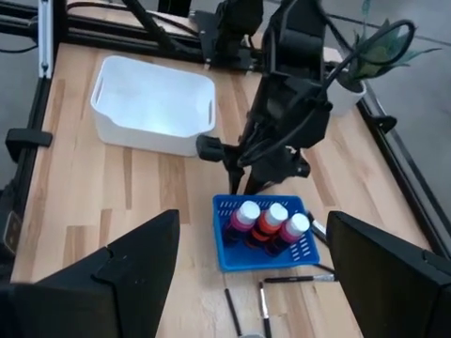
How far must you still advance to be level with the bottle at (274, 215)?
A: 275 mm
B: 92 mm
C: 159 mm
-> A
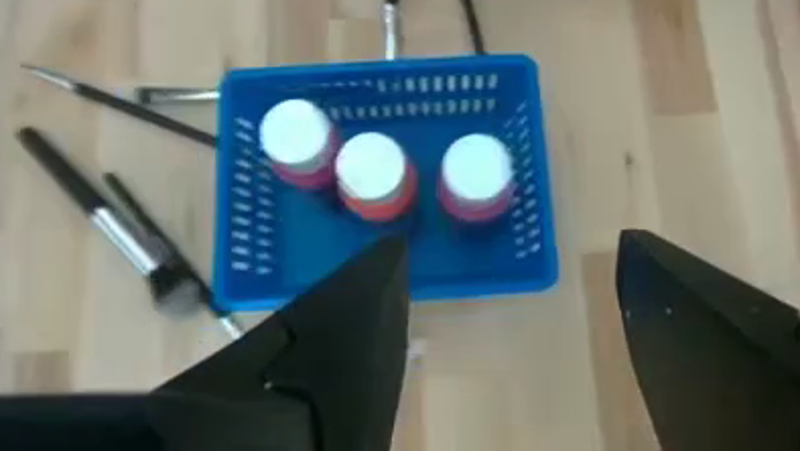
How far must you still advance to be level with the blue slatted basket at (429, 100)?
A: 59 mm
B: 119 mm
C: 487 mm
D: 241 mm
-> D
